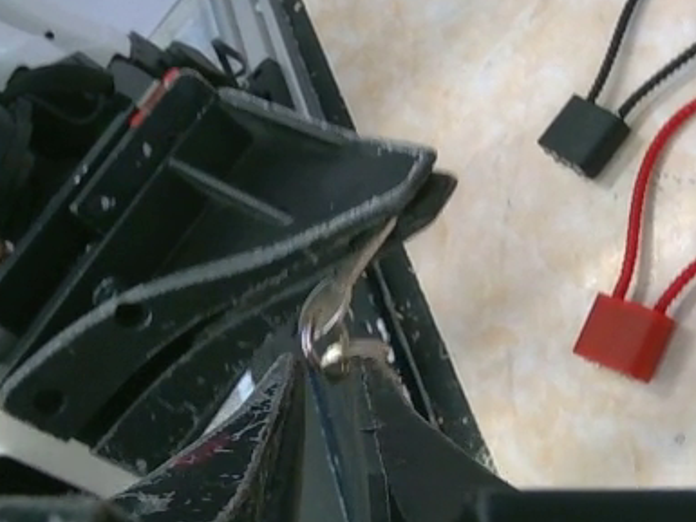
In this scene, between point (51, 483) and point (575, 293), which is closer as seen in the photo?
point (51, 483)

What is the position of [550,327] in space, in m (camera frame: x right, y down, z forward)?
(0.100, 0.033, 0.349)

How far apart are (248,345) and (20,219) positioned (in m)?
0.118

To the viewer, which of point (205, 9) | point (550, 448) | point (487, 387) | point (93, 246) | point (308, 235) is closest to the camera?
point (308, 235)

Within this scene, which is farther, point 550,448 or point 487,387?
point 487,387

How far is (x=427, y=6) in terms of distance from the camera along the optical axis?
484mm

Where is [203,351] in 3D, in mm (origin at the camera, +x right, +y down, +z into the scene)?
(-38, 24, 185)

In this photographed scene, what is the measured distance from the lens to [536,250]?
36.8cm

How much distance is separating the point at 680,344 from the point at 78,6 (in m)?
0.676

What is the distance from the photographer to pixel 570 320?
0.343 metres

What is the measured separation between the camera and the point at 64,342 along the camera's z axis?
0.173 m

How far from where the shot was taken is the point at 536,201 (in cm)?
37.7

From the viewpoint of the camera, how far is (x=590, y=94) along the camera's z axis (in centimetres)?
36.0

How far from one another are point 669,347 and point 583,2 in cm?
20.1

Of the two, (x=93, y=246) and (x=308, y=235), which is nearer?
(x=308, y=235)

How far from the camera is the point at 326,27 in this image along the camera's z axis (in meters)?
0.559

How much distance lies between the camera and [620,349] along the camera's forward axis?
30.2 centimetres

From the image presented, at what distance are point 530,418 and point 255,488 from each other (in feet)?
0.932

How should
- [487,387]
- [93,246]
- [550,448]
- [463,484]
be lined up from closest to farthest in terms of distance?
1. [463,484]
2. [93,246]
3. [550,448]
4. [487,387]

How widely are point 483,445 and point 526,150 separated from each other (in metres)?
0.160

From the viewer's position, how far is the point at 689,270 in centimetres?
30.2

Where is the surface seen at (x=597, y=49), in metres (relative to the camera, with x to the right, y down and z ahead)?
(0.133, -0.112, 0.378)

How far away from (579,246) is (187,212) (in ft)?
0.737
